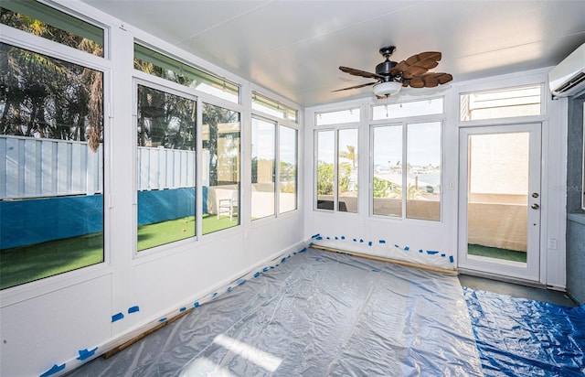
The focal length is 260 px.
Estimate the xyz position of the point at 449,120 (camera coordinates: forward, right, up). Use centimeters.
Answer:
(390, 237, 103)

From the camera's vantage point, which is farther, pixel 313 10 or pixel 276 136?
pixel 276 136

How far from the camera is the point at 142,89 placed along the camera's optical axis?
245 cm

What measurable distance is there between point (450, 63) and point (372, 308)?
303 cm

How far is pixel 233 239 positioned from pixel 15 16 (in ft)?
9.12

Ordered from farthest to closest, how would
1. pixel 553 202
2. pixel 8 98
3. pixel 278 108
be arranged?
pixel 278 108
pixel 553 202
pixel 8 98

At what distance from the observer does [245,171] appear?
3.72m

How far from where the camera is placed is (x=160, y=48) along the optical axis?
258cm

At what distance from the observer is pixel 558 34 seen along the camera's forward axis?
247 cm

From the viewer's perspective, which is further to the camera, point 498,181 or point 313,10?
point 498,181

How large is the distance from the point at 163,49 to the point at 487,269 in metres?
5.01

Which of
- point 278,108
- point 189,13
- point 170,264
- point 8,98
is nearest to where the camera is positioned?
point 8,98

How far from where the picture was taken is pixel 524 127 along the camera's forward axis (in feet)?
11.5

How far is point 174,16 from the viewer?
7.20 ft

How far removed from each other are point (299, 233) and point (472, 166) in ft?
10.2

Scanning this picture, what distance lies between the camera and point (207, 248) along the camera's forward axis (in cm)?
310

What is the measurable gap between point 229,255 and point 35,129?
2.31m

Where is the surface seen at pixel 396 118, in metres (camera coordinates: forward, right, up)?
(4.33, 1.75, 1.18)

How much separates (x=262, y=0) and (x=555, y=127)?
388 centimetres

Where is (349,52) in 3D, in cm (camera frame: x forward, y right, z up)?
(285, 63, 150)

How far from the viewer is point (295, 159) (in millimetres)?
5129

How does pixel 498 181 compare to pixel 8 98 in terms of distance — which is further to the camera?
pixel 498 181

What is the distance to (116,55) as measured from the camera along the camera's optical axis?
2.22m
